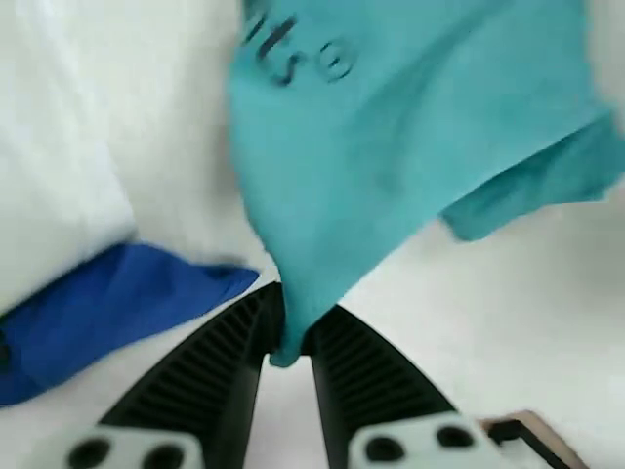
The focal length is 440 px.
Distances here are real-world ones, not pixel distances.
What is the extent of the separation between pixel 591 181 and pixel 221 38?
0.156 metres

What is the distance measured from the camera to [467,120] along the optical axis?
0.157 metres

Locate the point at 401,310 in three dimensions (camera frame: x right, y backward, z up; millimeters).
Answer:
(46, -205, -38)

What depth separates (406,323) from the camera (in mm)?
207

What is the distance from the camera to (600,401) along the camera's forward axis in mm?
211

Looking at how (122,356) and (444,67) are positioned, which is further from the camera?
(122,356)

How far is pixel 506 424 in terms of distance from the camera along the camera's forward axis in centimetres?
21.5

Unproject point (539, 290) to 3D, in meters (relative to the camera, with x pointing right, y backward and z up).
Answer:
(0.105, -0.198, -0.028)

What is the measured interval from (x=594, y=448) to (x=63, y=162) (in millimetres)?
287

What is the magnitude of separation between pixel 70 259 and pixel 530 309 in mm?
204

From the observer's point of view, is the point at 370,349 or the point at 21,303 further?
the point at 21,303

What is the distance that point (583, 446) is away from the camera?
0.716 feet

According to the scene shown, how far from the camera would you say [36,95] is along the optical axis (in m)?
0.192

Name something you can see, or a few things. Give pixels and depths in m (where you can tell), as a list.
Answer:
- white shirt [48, 186]: 0.203 m
- teal shirt [392, 147]
- blue shirt [87, 314]: 0.181 m

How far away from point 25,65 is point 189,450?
18.6 cm

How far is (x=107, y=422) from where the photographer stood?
0.078m

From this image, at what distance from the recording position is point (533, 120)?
16.0 cm
